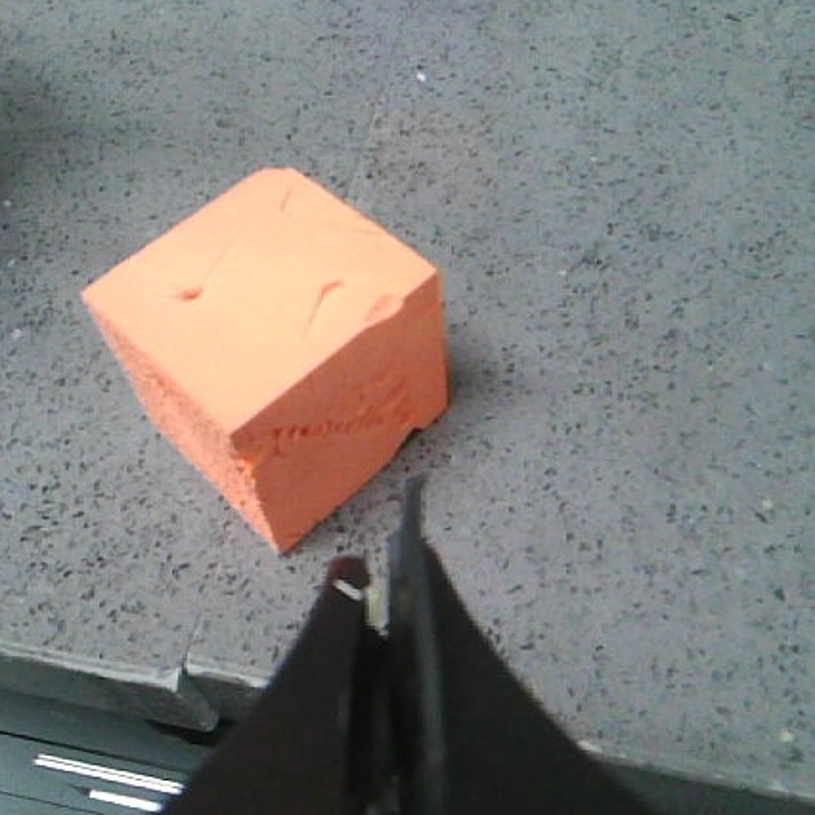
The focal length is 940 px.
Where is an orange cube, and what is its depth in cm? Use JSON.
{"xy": [274, 328], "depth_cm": 21.1}
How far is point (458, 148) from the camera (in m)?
0.33
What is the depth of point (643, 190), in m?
0.31
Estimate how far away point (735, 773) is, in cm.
20.2
